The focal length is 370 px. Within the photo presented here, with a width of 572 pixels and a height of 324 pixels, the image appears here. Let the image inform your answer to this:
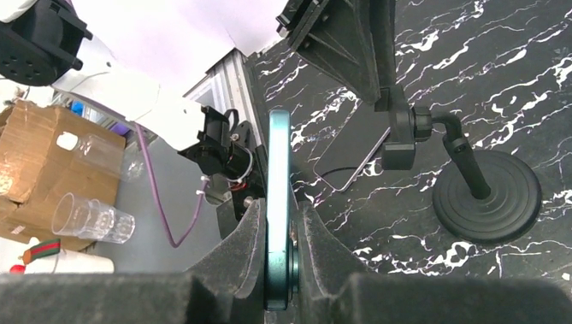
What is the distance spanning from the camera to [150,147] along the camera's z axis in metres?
0.917

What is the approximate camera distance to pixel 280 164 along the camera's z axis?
123 mm

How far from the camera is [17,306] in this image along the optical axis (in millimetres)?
32

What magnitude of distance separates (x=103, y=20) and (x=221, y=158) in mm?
402

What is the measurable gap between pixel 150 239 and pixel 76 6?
477 mm

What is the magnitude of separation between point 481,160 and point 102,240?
0.740 meters

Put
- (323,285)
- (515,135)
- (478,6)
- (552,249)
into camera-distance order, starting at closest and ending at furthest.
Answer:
1. (323,285)
2. (552,249)
3. (515,135)
4. (478,6)

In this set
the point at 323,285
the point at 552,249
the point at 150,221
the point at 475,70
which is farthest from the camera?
the point at 150,221

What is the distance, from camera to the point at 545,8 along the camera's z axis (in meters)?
0.472

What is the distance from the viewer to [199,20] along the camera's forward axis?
77.2 cm

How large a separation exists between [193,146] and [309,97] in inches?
8.95

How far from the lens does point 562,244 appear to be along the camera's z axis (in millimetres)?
366

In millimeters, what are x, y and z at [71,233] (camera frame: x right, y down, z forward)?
(-430, 144, 740)

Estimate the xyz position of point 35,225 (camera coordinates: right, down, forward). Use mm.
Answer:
(-524, 132, 771)

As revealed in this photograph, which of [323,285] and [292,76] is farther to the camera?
[292,76]

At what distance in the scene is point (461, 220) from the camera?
1.391 ft

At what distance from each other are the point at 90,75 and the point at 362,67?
0.336 metres

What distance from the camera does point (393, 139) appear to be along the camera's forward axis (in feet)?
0.888

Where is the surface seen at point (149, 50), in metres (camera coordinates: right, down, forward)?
(-0.298, -0.242, 0.802)

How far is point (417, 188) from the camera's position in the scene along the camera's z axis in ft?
1.566

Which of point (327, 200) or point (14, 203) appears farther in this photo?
point (14, 203)

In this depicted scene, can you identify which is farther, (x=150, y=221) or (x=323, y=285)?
(x=150, y=221)

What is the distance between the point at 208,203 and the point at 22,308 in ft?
2.259
